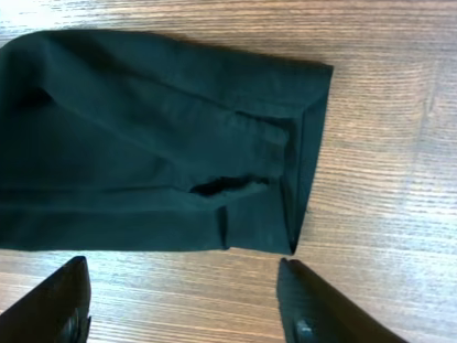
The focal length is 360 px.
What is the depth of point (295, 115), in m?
0.210
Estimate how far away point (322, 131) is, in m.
0.223
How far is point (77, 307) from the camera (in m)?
0.083
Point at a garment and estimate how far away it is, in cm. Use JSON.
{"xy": [120, 140], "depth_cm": 23.5}
